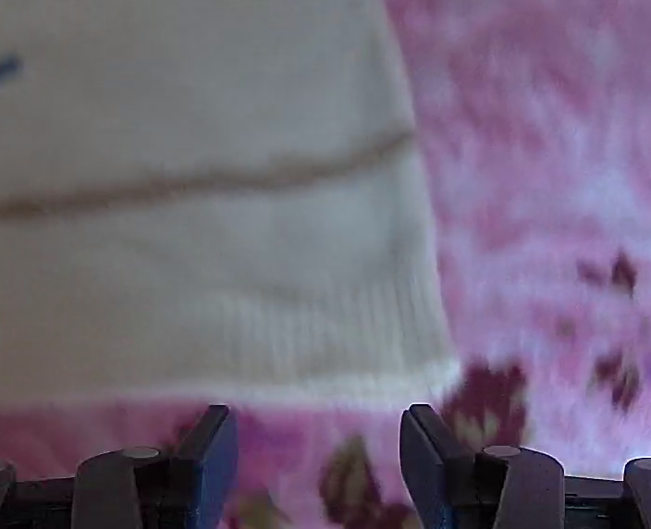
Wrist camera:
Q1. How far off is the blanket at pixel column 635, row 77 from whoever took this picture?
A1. About 36.0 cm.

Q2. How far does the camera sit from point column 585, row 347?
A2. About 30.4 cm.

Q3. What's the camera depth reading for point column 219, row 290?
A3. About 32.6 cm.

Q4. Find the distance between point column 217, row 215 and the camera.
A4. About 34.1 cm.

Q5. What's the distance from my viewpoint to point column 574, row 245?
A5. About 32.5 cm.

